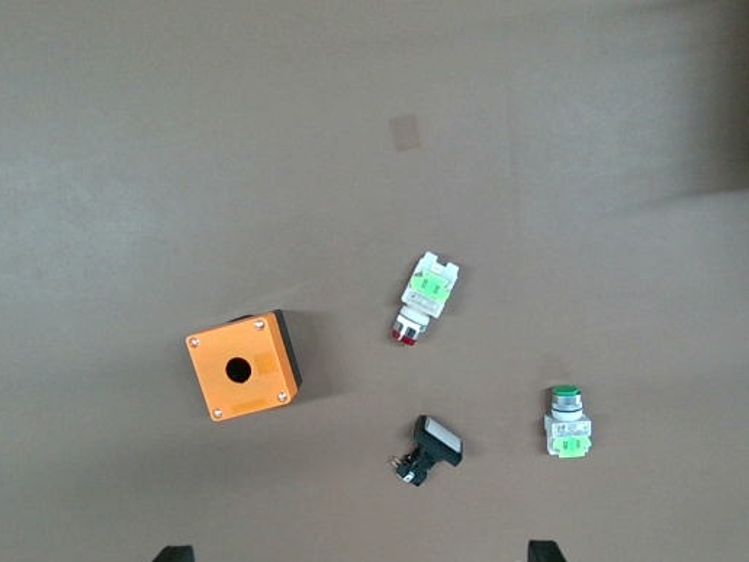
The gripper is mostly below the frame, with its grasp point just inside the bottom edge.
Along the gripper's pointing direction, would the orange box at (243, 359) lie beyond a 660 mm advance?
no
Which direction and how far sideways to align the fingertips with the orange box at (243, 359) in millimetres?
left: 123 mm
